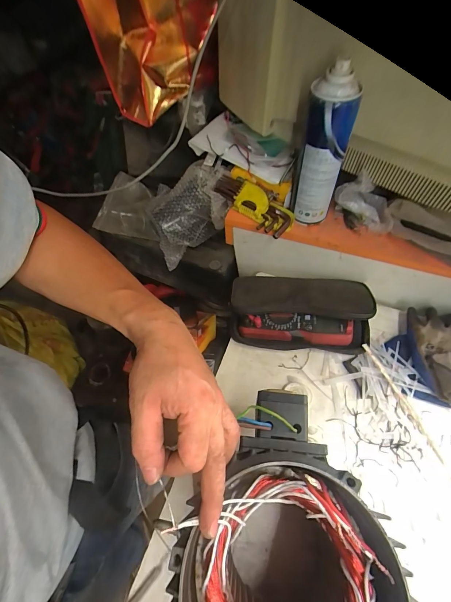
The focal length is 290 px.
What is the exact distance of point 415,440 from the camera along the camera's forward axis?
1.397ft

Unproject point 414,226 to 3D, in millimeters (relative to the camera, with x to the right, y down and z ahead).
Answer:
(282, -111, 433)

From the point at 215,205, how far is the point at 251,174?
3.27 inches

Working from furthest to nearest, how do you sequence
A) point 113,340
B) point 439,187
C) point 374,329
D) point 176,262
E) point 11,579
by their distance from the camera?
point 113,340
point 176,262
point 374,329
point 439,187
point 11,579

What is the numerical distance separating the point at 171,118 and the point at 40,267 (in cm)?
47.8

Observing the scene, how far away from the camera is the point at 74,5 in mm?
1410

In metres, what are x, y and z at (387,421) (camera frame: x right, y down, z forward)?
(0.243, 0.181, 0.437)

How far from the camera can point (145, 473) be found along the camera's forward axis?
224 mm

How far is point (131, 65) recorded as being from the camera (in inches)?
22.39

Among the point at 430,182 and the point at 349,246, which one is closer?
the point at 430,182

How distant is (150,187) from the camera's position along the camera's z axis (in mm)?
742

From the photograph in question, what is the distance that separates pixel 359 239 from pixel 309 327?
172mm

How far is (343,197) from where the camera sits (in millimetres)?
490

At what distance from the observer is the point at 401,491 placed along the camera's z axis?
40.0cm

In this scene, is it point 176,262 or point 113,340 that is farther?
point 113,340

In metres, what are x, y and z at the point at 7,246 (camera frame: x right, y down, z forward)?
(-0.197, -0.050, 0.263)

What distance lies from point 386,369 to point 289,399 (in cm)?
23.2

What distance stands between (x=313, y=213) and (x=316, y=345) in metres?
0.219

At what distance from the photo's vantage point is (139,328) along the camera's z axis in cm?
25.8

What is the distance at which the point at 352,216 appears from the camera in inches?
19.42

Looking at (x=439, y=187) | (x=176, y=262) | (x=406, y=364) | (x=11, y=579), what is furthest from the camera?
(x=176, y=262)

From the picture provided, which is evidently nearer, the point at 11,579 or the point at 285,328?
the point at 11,579

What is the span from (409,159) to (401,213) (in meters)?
0.083
